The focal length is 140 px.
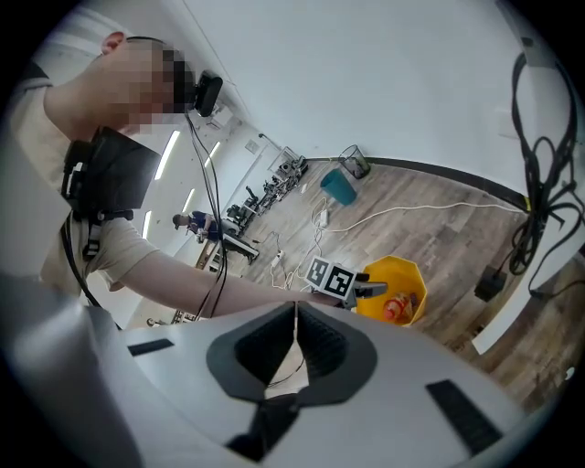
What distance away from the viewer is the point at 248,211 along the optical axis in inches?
220.11

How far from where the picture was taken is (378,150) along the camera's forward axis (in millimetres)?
959

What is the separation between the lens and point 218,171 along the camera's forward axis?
4818 mm

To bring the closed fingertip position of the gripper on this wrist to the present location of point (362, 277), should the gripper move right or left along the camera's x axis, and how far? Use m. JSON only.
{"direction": "right", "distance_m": 0.195}

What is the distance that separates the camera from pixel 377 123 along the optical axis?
2.283ft

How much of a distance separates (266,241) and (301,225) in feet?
3.646

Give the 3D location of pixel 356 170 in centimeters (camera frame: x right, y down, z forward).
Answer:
(61.8, -66.5, 126.0)

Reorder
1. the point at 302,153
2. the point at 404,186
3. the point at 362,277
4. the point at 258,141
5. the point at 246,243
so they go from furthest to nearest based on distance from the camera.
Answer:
the point at 258,141
the point at 302,153
the point at 246,243
the point at 404,186
the point at 362,277

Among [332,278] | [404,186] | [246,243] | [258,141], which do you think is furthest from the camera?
[258,141]

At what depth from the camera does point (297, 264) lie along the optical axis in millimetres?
1420

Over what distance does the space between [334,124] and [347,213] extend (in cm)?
91.3

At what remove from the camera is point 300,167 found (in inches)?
134.75

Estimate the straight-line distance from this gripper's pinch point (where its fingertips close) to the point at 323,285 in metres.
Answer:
0.182

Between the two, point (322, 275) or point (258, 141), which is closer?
point (322, 275)

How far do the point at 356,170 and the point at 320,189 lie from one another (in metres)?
0.747

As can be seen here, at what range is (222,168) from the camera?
4805 millimetres

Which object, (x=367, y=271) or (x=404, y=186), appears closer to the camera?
(x=367, y=271)

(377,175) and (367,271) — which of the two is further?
(377,175)

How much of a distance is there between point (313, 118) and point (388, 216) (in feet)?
4.515

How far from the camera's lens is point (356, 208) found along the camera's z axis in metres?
1.130

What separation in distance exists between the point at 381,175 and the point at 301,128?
154.1cm

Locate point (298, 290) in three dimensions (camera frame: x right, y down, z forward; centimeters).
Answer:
(3.0, 49.1, 119.3)

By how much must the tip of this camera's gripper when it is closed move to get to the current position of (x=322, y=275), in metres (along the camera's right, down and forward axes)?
(0.064, 0.030, 0.173)

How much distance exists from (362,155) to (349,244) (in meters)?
0.908

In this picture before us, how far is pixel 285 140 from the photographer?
3.231 meters

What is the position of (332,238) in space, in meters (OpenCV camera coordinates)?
(0.328, 0.021, 1.194)

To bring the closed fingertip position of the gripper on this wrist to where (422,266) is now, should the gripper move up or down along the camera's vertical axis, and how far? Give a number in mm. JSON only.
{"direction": "down", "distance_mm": 93}
